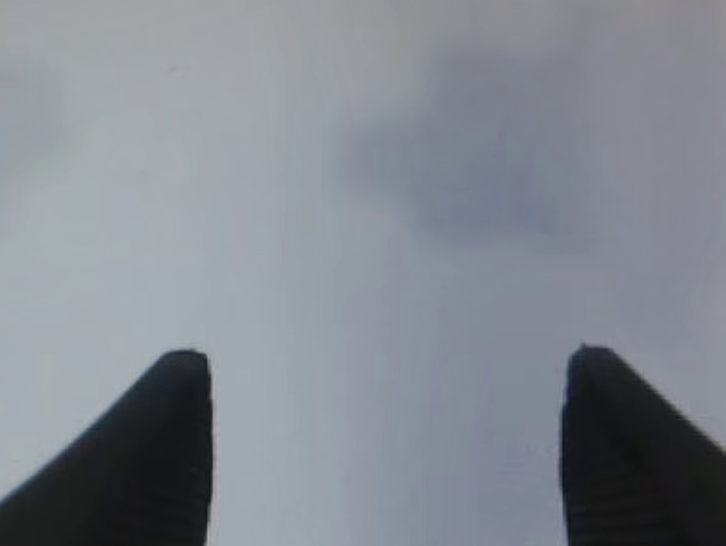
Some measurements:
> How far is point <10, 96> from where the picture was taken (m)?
0.301 m
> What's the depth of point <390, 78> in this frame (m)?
0.319 m
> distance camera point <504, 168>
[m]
0.323 m
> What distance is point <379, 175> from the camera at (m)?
0.317 m
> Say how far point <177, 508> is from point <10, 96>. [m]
0.232 m
